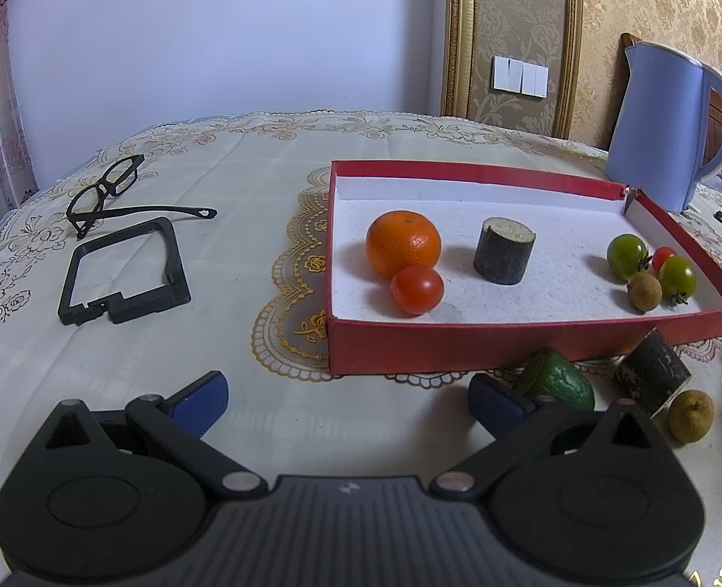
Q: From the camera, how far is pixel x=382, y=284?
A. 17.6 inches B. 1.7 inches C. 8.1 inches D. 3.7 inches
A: C
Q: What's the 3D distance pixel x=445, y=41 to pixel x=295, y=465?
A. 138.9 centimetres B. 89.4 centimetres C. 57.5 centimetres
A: B
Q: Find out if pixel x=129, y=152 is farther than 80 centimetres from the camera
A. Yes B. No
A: B
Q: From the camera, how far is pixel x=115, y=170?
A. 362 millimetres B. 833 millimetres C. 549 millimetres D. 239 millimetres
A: A
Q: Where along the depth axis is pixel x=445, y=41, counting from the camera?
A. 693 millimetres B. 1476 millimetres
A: A
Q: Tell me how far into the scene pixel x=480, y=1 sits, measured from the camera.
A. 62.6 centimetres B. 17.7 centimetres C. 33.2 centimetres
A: A
